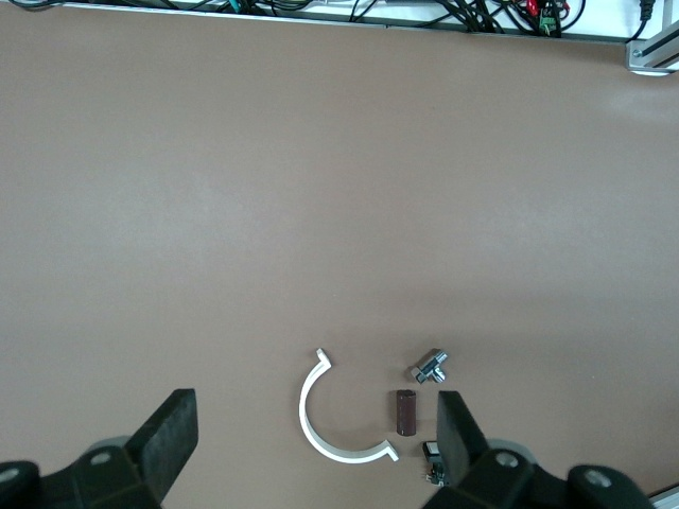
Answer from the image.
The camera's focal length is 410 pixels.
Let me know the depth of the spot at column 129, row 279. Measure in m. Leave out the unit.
0.602

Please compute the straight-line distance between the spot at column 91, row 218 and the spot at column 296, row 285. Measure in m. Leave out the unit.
0.315

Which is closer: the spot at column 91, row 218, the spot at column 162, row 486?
spot at column 162, row 486

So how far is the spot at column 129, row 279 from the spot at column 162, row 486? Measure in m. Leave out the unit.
0.550

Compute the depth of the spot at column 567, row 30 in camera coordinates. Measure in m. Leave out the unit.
0.634

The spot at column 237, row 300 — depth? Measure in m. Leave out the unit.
0.611

